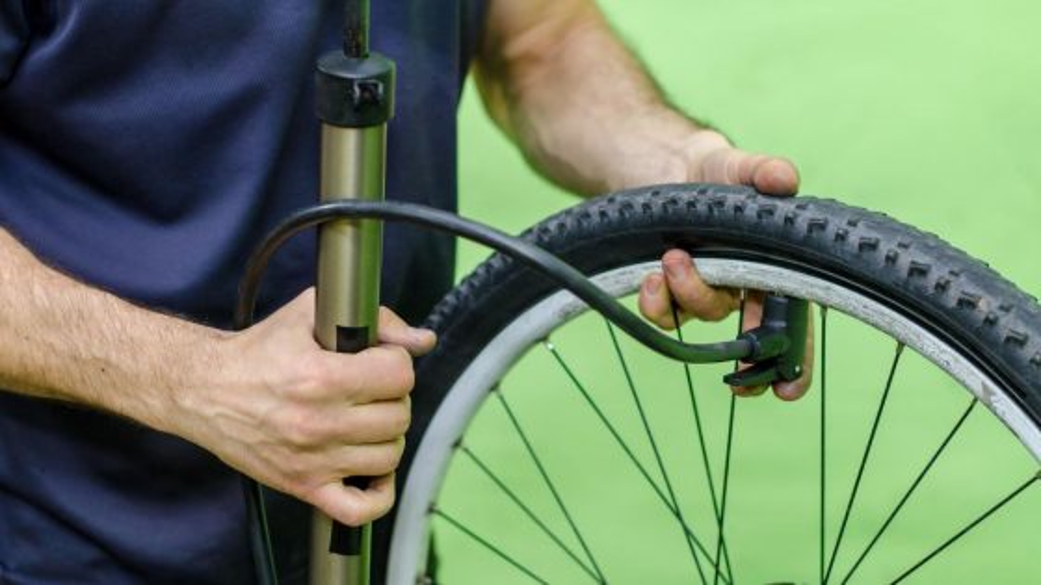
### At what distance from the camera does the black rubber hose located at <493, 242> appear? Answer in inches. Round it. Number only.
79

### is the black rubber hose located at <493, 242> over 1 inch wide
Nope.

